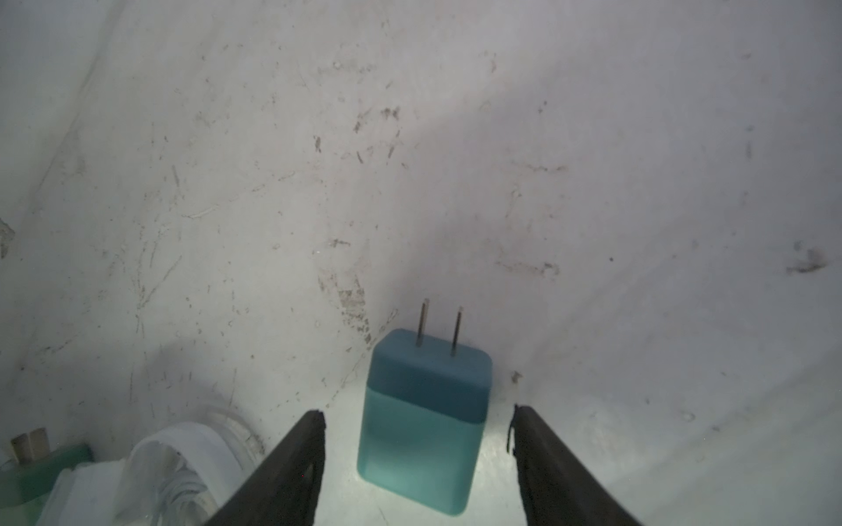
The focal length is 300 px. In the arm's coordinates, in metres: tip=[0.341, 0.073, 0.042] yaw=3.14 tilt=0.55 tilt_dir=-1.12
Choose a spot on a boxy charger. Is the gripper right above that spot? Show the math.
Boxy charger: at (424, 428)
Going straight down, the gripper lands at: (418, 422)
Error right in the picture ≈ 0.002 m
Error up in the picture ≈ -0.002 m
Picture right, in the arm's axes = (cos(yaw), sin(yaw)) = (cos(3.14), sin(3.14)) = (-1.000, 0.002)
Picture up, in the arm's axes = (-sin(yaw), cos(yaw)) = (-0.002, -1.000)
Move = error right · picture right + error up · picture up = 0.002 · (-1.000, 0.002) + (-0.002) · (-0.002, -1.000) = (-0.002, 0.002) m
New position = tip + move = (0.341, 0.073) + (-0.002, 0.002) = (0.339, 0.075) m
Length of the move = √((-0.002)² + 0.002²) = 0.003 m
Lined up (within 0.02 m)? 0.003 < 0.02, so yes
